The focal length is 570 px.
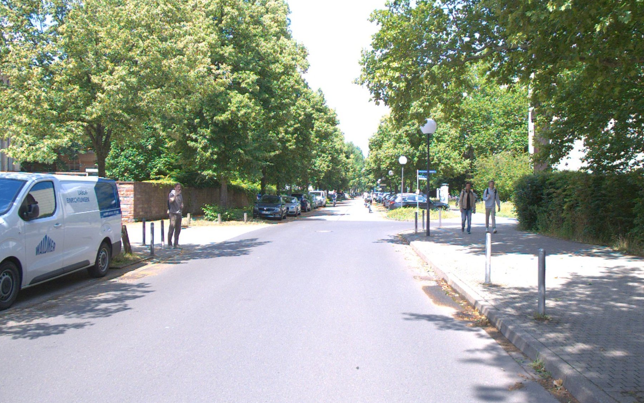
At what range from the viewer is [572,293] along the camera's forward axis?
8.33 m

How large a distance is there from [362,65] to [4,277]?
35.8 feet

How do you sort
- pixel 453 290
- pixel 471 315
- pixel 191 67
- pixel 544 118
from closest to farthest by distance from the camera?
pixel 471 315
pixel 453 290
pixel 191 67
pixel 544 118

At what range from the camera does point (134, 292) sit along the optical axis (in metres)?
9.56

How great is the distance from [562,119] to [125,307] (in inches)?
925

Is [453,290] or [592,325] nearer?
[592,325]

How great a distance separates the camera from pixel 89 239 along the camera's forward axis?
34.9 feet

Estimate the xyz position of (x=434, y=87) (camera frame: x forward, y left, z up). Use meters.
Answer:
(16.82, -3.30, 3.18)

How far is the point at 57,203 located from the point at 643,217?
491 inches

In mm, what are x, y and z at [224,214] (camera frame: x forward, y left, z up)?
(30994, 5236, -678)

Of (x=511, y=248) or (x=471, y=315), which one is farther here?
(x=511, y=248)

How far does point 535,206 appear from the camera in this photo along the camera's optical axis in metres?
20.9

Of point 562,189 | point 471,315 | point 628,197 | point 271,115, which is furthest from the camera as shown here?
point 271,115

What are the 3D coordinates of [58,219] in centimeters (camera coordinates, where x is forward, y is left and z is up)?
(946, 432, -27)

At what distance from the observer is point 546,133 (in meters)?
24.7

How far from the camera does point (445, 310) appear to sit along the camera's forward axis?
799 cm

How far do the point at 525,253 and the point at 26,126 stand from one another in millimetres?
11021

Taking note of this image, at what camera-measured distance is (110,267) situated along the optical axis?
1213cm

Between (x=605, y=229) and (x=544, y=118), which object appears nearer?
(x=605, y=229)

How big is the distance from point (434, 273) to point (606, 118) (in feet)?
71.7

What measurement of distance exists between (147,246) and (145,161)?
24.1m

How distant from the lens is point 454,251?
14.4 m

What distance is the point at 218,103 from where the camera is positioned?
31.2m
